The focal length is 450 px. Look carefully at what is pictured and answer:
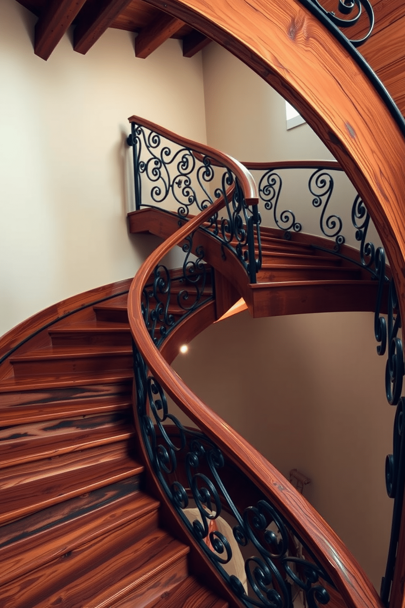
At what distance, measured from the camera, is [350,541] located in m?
4.74

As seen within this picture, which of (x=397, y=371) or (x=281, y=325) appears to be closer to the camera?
(x=397, y=371)

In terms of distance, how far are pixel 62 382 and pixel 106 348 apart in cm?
57

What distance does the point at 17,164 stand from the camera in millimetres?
4117

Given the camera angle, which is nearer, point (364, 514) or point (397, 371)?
point (397, 371)

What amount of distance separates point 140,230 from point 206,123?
2.17m

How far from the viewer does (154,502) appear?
96.1 inches

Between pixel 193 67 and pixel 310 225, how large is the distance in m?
2.80

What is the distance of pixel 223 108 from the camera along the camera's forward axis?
586cm

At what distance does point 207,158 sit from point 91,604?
4.11m

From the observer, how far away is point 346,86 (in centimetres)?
115

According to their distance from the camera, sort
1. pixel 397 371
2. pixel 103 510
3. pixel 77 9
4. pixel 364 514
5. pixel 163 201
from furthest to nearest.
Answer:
pixel 163 201 > pixel 364 514 > pixel 77 9 > pixel 103 510 > pixel 397 371

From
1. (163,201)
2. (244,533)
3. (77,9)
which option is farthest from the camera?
(163,201)

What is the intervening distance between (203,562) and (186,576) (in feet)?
0.40

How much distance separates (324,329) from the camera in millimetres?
4996

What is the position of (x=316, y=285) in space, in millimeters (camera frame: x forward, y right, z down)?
(3557, 906, -148)

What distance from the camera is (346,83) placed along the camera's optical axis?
3.76ft

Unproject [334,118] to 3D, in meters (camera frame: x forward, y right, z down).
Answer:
(1.14, 0.34, -0.47)

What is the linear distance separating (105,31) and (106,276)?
8.95 ft

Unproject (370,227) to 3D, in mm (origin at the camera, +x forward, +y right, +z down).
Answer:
(4504, 1694, -766)

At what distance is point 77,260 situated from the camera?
455 cm

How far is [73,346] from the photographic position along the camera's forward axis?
3.89m

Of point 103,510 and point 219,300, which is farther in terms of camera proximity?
point 219,300
